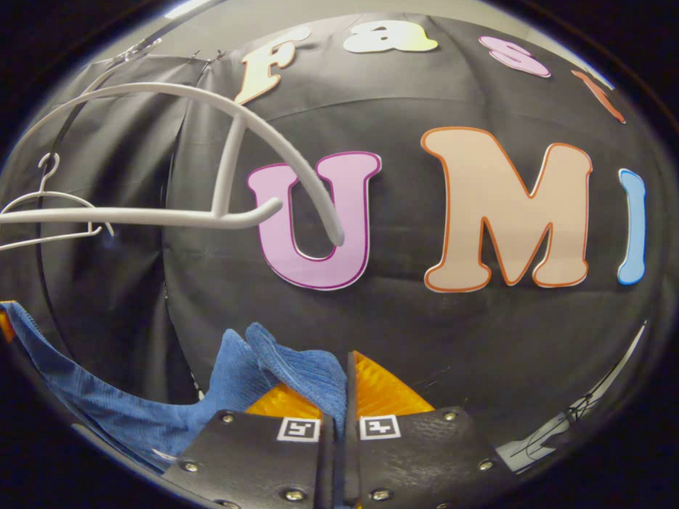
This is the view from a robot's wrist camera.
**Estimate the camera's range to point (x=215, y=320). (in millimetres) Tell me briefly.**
From the lens, point (x=215, y=320) is about 532mm away.

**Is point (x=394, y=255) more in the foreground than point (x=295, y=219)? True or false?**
True.

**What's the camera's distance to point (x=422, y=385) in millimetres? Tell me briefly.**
The camera's distance to point (x=422, y=385) comes out to 381mm.

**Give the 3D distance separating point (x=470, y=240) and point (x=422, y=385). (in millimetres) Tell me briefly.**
Point (x=470, y=240) and point (x=422, y=385) are 334mm apart.

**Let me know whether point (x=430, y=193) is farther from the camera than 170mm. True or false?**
True.

